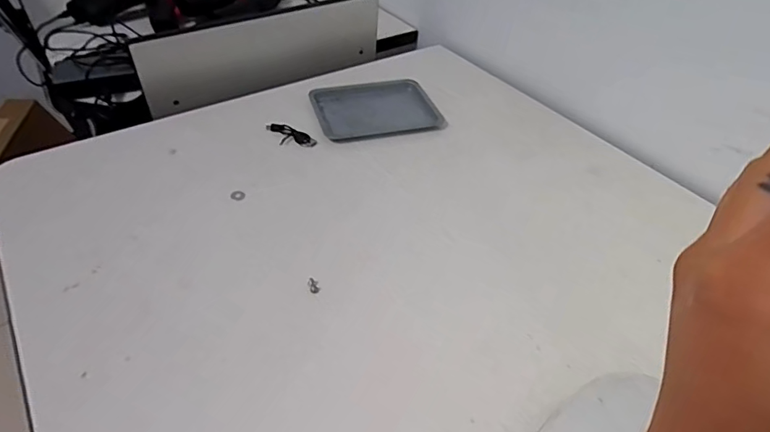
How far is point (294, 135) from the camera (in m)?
0.618
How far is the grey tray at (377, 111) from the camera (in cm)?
69.4
